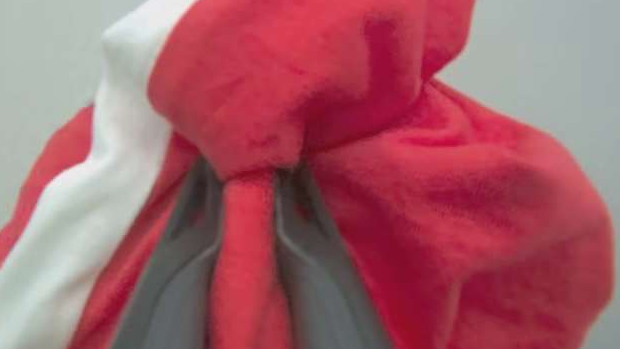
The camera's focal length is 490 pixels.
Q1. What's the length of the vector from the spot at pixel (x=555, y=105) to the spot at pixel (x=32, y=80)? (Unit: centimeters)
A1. Straight line: 50.2 cm.

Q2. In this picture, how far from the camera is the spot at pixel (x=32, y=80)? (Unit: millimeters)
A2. Maybe 463 mm.

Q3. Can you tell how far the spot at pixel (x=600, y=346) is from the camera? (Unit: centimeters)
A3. Roughly 59.1 cm from the viewpoint.

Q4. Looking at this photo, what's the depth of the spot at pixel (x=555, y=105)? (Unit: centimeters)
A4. I'd say 45.7 cm.

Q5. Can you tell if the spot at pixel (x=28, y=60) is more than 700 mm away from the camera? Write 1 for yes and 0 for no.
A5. 0

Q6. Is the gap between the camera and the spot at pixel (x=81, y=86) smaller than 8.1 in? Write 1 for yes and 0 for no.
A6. 0

